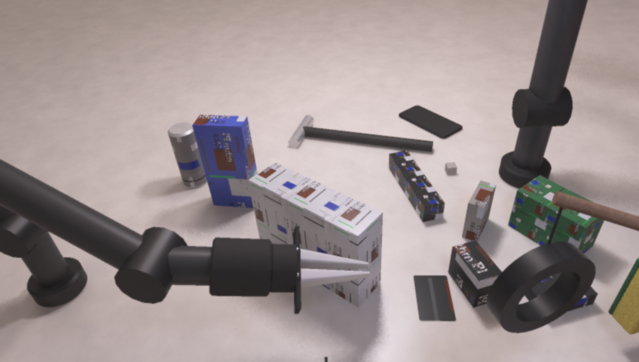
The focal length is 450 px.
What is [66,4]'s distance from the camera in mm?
2153

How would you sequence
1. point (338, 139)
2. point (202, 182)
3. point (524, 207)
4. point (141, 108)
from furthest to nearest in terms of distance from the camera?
point (141, 108) > point (338, 139) > point (202, 182) > point (524, 207)

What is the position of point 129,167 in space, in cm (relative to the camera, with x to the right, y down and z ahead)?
(-43.6, -3.2, 103.7)

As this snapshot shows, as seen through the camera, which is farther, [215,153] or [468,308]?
[215,153]

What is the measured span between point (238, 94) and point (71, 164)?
1.540ft

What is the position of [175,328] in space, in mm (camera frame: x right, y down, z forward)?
(-218, 223, 686)

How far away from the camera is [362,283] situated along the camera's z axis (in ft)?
2.205

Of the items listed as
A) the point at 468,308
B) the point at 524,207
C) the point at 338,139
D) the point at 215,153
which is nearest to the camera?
the point at 468,308

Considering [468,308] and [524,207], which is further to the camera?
[524,207]

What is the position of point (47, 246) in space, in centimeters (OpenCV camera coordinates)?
(-41.7, 10.1, 69.3)

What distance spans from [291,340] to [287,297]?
78 mm

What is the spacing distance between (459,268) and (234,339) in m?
0.355

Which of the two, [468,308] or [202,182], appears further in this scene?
[202,182]

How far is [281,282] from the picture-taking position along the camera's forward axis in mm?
557

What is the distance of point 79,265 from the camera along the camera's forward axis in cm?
75.5

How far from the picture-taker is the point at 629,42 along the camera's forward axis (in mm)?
1414

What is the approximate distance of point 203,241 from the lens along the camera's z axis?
830 mm

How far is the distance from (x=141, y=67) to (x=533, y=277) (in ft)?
4.605

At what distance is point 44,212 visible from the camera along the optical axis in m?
0.545

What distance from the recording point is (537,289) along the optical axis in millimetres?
671

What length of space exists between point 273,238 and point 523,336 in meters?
0.405

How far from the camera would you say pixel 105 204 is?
36.74 inches

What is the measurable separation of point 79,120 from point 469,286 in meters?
1.087
